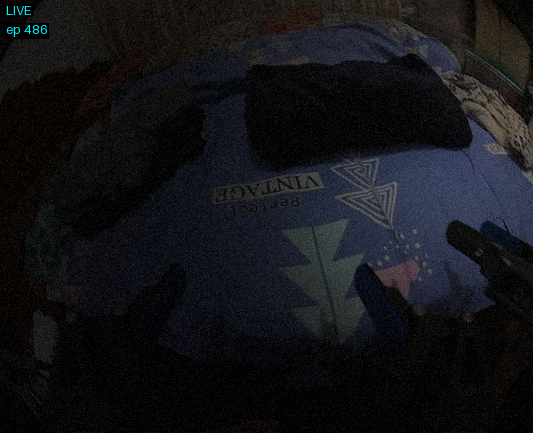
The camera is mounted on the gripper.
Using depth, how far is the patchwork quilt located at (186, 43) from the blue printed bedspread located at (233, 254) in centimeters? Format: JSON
{"answer_cm": 77.9}

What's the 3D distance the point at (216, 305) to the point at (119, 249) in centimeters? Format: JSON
{"answer_cm": 23.2}

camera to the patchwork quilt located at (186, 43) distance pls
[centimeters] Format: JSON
{"answer_cm": 53.0}

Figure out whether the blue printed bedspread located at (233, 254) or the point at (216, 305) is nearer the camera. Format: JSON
{"answer": "point at (216, 305)"}

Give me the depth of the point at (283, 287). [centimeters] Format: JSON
{"answer_cm": 21.5}

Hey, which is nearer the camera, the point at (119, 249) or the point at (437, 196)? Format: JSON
{"answer": "point at (437, 196)"}

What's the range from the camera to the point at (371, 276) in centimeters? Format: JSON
{"answer_cm": 9.0}

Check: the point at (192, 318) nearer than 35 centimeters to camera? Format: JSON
{"answer": true}

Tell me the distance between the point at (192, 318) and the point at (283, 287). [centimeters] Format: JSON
{"answer_cm": 11.6}

